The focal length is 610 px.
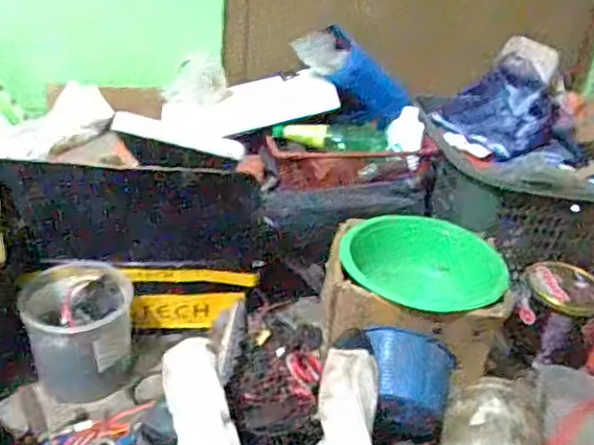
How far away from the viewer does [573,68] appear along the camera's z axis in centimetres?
147.1

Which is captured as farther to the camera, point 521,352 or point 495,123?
point 495,123

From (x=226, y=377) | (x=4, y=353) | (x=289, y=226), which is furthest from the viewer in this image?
(x=289, y=226)

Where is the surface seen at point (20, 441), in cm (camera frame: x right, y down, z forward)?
(-40.5, 32.1, 89.4)

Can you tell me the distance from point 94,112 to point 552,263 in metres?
0.925

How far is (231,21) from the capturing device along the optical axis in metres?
1.238

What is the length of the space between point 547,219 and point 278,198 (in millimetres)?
516

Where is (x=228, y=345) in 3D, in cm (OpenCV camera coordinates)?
(-11.7, 21.0, 104.4)

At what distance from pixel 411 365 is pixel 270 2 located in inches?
30.37

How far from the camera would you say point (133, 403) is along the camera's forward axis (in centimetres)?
98.0

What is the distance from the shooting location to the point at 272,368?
102.0 centimetres

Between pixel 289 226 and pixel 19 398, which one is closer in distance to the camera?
pixel 19 398

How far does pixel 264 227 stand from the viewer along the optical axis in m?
1.149

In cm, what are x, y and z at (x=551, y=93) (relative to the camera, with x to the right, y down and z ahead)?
(54.4, -27.6, 130.4)

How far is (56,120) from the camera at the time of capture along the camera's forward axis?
3.716ft

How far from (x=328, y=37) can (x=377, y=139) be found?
0.222 metres

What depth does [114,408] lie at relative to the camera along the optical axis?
96.2 centimetres

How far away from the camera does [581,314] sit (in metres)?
1.077

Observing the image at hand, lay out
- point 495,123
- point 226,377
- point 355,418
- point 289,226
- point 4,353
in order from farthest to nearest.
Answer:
point 495,123, point 289,226, point 226,377, point 4,353, point 355,418

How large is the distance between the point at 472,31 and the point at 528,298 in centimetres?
68.9

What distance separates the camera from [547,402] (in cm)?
107.2

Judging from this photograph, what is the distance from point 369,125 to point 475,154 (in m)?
0.224

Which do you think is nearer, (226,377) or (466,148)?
(226,377)
